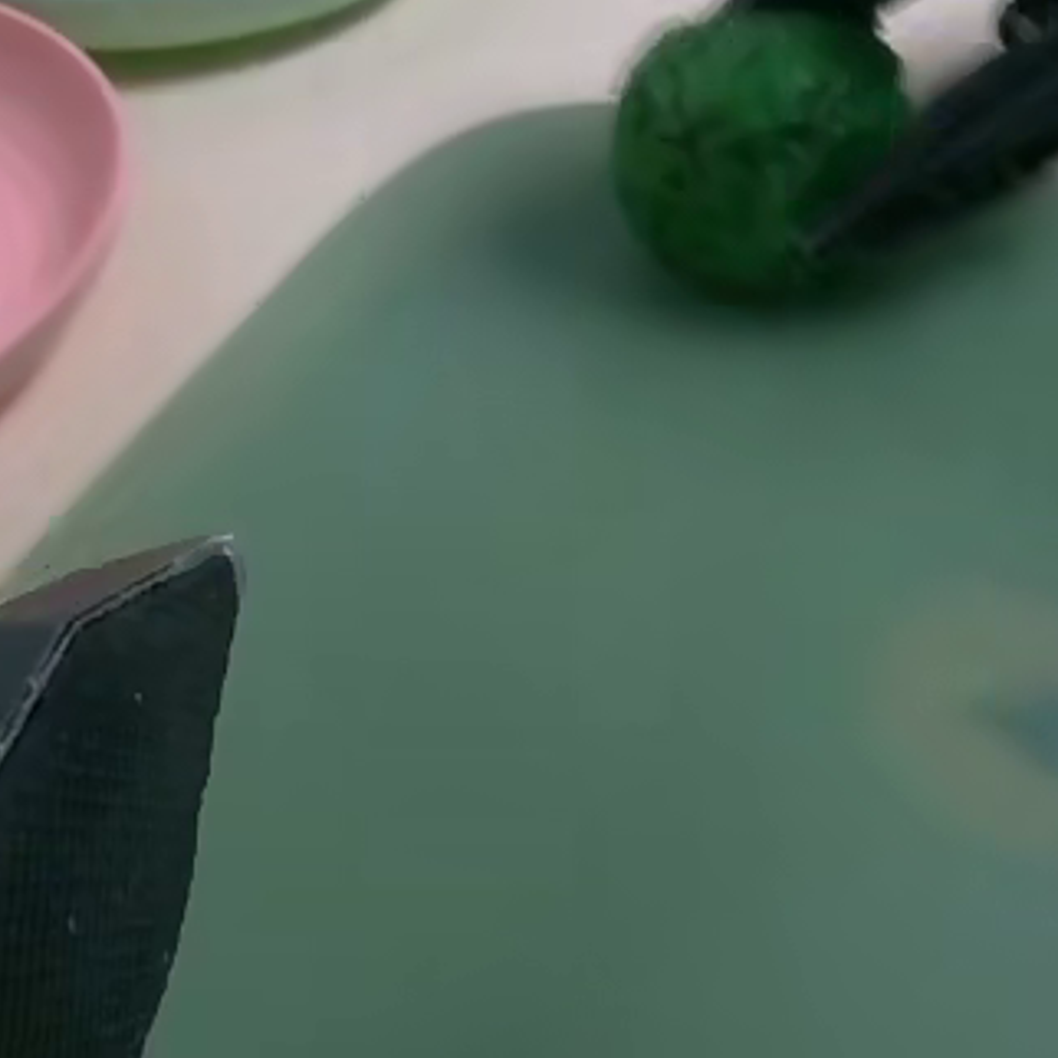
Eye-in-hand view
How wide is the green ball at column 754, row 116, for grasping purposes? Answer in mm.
46 millimeters.

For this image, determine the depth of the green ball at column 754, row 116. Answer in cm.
23.1 centimeters.

